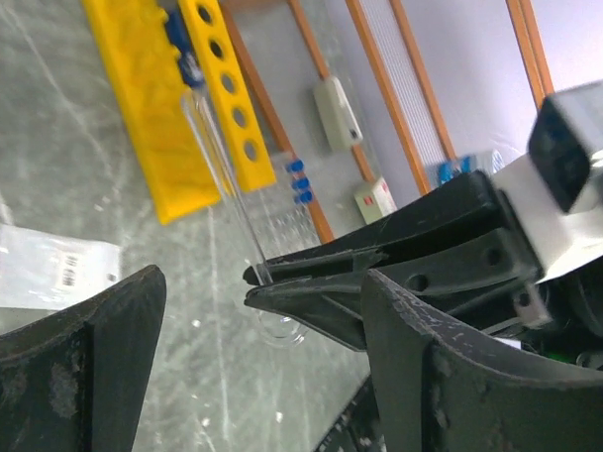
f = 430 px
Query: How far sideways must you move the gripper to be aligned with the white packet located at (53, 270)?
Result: Left by 0.170 meters.
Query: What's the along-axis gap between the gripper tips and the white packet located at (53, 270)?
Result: Around 0.097 meters.
